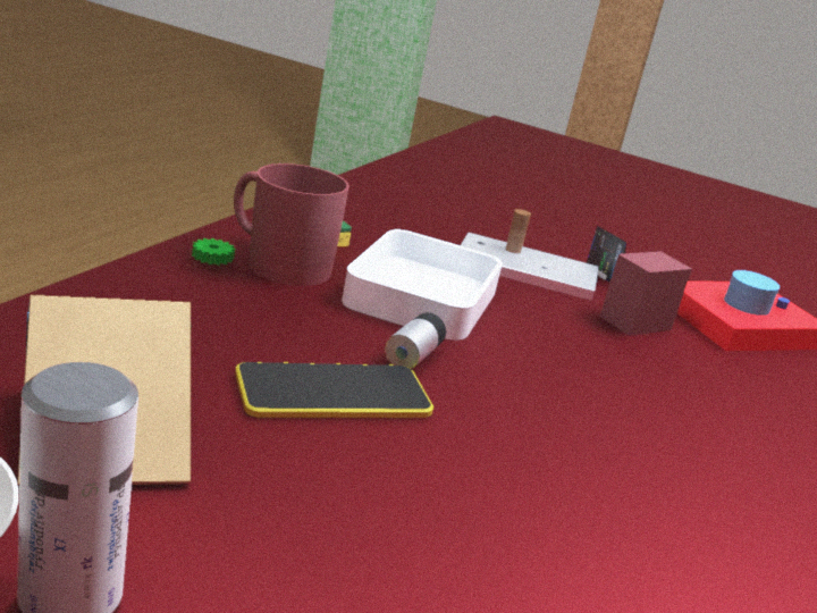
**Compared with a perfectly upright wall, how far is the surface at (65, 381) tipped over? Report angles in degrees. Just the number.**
90

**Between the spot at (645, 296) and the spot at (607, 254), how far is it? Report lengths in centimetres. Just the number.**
15.6

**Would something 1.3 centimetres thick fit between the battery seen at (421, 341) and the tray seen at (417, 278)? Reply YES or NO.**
YES.

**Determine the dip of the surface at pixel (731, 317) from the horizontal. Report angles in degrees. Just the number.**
1

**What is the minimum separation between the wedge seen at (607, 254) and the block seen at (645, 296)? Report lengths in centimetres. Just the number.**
6.9

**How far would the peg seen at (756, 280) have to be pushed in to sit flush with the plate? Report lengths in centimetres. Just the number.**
3.1

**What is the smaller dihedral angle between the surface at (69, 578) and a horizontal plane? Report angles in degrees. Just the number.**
90

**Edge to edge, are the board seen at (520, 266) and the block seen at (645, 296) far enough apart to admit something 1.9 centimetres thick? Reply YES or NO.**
YES.

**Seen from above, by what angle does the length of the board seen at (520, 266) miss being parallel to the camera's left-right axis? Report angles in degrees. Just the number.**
14

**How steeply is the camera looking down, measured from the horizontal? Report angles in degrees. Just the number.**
24

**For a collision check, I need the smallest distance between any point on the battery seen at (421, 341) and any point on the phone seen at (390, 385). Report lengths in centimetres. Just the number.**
0.3

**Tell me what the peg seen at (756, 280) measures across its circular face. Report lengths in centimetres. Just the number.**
5.1

